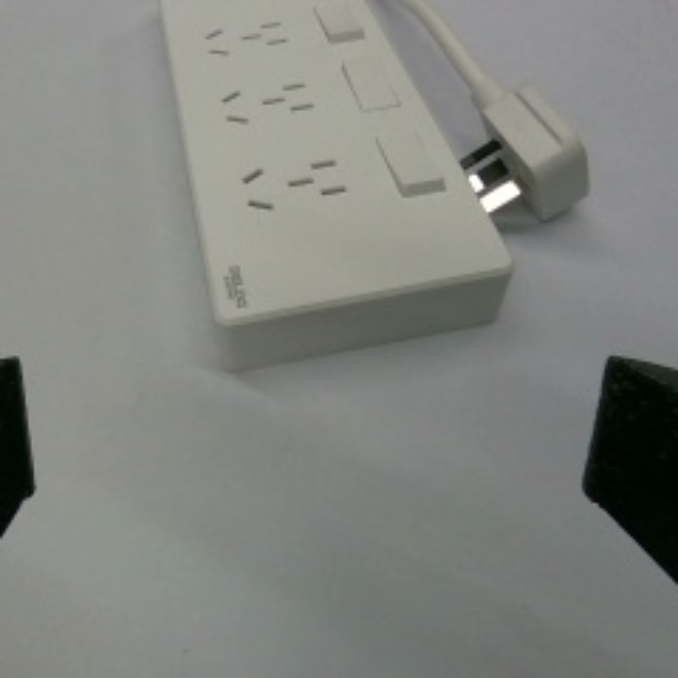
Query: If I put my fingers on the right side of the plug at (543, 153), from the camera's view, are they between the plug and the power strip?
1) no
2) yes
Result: 1
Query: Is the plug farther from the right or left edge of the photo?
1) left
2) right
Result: 1
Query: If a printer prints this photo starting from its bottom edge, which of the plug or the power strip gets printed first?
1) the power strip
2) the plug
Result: 1
